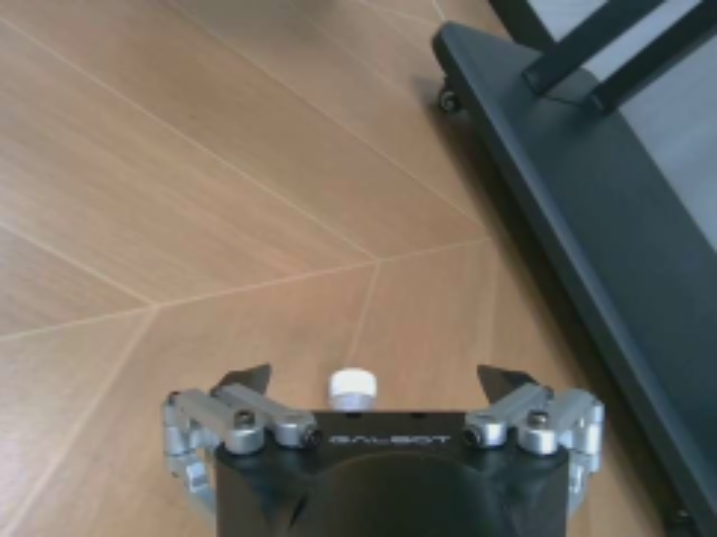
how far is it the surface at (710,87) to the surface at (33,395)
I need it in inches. approximately 35.4 inches
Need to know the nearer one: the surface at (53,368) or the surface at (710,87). the surface at (53,368)
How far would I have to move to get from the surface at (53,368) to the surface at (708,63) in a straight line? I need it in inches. approximately 35.2 inches
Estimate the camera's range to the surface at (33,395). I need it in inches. approximately 8.3 inches
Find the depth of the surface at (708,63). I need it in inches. approximately 25.8 inches
